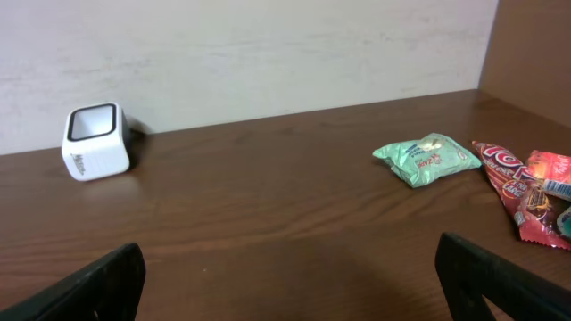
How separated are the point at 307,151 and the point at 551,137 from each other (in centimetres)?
38.7

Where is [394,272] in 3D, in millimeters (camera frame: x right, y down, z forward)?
(108, 109, 278)

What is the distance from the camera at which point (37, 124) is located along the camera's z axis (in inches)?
21.72

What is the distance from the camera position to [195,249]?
0.323m

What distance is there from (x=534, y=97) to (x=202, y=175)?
2.014 ft

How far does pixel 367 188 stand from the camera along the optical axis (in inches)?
15.29

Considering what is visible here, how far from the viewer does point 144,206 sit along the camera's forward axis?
396 mm

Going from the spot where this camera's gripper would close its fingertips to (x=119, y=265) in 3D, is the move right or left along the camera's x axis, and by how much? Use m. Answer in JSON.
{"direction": "left", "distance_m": 0.046}

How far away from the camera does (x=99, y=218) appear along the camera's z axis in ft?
1.245

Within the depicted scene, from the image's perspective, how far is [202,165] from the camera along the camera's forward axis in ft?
1.563

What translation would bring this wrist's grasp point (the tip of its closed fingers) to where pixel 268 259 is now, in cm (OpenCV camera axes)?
(-1.5, 7.0, 20.8)

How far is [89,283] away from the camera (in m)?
0.070

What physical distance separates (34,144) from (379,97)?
2.363 feet

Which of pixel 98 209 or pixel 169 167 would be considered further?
pixel 169 167

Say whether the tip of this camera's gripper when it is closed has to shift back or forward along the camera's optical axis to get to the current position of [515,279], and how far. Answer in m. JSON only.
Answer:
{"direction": "back", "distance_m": 0.031}

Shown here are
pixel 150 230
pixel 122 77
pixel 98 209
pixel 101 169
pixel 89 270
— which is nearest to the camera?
pixel 89 270

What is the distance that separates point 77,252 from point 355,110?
1.735 feet

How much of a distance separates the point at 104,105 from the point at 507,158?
61.6 centimetres

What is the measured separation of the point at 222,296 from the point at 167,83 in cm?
42.4

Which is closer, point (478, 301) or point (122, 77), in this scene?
point (478, 301)

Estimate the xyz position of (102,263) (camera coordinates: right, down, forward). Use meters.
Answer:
(-0.049, 0.028, 0.078)

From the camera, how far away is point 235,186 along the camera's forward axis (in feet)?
1.370

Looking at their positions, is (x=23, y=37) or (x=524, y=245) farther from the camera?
(x=23, y=37)

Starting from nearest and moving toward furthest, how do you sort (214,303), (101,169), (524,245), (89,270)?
(89,270) < (214,303) < (524,245) < (101,169)

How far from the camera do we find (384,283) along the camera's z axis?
0.878 ft

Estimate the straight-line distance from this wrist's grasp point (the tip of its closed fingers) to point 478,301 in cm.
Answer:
5.7

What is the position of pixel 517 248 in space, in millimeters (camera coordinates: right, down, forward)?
(236, 90, 289)
